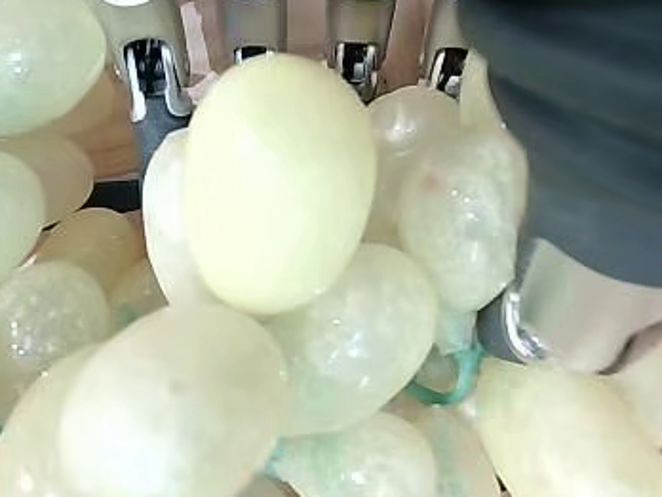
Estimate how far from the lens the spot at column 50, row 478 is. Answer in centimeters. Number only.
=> 8.2
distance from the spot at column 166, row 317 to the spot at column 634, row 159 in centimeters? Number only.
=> 5.6
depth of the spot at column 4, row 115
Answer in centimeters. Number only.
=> 10.9
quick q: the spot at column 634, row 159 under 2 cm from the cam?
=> no
